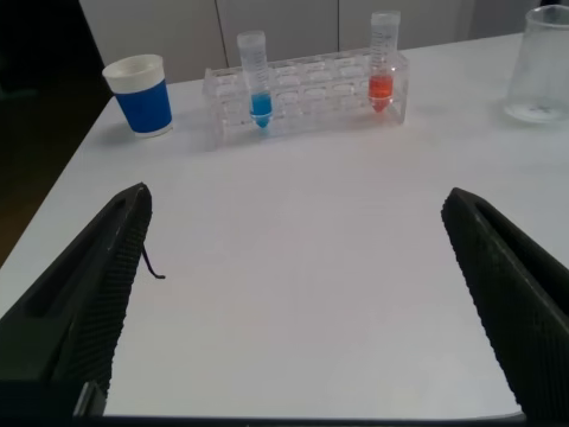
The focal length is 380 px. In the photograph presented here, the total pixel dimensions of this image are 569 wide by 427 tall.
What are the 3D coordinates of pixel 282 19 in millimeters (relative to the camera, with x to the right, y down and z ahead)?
(-7, -637, 1253)

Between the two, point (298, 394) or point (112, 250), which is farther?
point (298, 394)

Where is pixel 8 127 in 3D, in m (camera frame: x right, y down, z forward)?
(-1.860, -0.581, 2.451)

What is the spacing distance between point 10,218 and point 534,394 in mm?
2130

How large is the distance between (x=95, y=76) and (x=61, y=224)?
304.2 cm

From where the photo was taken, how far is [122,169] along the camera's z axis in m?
0.463

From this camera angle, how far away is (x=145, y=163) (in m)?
0.470

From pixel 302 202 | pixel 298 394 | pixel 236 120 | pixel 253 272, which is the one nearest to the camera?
pixel 298 394

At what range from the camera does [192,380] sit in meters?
0.257

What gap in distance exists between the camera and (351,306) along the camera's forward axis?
28.9 cm

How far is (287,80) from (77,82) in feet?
10.011

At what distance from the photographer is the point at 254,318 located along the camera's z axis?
28.8 centimetres

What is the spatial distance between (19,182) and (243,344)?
2.188 metres

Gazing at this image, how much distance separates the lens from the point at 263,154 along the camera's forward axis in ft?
1.488

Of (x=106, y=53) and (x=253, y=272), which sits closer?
(x=253, y=272)

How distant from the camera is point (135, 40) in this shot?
1.173 m

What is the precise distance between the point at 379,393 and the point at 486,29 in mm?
1359

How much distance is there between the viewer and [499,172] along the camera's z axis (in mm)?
389

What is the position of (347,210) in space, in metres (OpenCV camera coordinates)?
(0.060, -0.003, 0.368)

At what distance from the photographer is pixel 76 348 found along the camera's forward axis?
67mm

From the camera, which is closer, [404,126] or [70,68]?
[404,126]

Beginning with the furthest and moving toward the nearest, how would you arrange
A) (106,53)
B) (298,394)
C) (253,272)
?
(106,53)
(253,272)
(298,394)

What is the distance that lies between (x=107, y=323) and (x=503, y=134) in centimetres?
46.6
